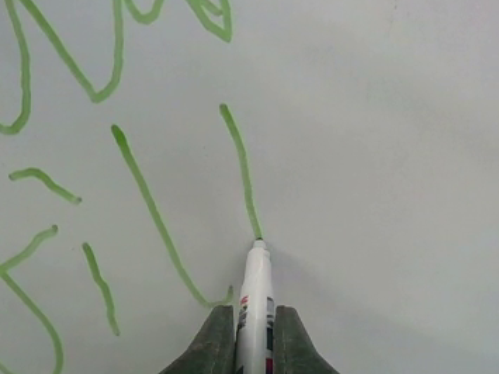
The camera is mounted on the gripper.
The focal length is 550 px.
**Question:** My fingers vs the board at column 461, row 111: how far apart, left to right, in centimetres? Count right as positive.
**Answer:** 6.5

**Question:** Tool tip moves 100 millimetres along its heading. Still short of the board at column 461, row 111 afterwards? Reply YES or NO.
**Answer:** NO.

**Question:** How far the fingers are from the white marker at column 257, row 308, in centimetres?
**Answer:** 1.1

